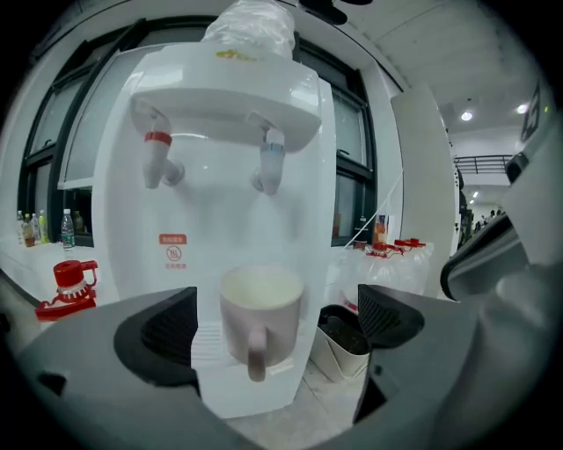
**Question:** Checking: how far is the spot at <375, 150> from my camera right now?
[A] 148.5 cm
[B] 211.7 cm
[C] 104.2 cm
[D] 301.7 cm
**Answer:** [C] 104.2 cm

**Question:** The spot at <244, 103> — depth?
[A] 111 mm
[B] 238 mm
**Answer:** [A] 111 mm

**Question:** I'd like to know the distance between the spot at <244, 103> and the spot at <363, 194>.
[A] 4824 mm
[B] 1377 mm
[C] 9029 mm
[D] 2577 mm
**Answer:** [B] 1377 mm

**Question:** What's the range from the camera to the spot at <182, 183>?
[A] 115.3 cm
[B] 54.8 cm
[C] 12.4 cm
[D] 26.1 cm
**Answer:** [C] 12.4 cm

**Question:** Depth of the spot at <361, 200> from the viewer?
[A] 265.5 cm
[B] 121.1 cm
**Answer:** [B] 121.1 cm

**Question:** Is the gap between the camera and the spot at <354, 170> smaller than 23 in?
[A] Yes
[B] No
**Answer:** [B] No

